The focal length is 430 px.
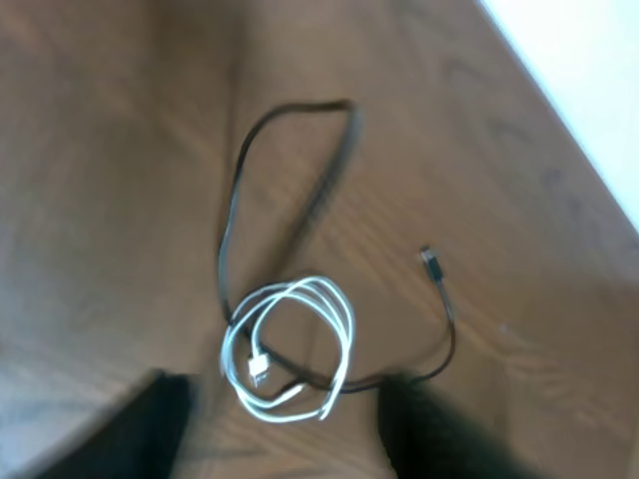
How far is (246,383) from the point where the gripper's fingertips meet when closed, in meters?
0.272

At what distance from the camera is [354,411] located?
422 mm

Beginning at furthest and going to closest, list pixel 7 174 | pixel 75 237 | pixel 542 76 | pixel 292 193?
pixel 542 76, pixel 292 193, pixel 75 237, pixel 7 174

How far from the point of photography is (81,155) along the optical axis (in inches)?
10.53

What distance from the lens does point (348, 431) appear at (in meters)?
0.418

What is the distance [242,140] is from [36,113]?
0.142 metres

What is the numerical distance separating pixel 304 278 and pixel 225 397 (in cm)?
11.6

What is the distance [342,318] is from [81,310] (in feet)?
0.735

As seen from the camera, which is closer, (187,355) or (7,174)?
(7,174)

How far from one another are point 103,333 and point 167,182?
113 millimetres

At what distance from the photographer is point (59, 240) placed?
26.2 cm

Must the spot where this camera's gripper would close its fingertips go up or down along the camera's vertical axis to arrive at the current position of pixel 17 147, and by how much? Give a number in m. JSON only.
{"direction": "up", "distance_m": 0.090}

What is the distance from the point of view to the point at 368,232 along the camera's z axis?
1.371ft

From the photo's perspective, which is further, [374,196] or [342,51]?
[374,196]

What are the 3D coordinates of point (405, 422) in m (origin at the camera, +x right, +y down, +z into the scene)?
(0.015, 0.032, 0.076)

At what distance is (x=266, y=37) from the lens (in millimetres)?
342

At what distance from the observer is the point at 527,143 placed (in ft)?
1.876

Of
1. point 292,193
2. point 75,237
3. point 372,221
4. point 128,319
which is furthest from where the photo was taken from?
point 372,221

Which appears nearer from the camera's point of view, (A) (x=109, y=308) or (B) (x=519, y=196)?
(A) (x=109, y=308)

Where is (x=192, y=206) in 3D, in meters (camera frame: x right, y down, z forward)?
(-0.094, -0.024, 0.314)

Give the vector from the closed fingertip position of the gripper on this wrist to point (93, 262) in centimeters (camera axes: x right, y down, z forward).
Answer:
(-14.1, -1.8, 18.0)

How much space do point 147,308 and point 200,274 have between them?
0.148ft

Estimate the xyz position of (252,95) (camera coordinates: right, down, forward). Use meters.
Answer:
(-0.053, -0.114, 0.338)

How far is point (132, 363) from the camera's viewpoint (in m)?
0.293

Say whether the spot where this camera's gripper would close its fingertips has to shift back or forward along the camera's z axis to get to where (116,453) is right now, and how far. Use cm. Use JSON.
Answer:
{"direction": "back", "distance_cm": 3.7}

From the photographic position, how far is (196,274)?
0.319 metres

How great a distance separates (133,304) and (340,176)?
0.207 m
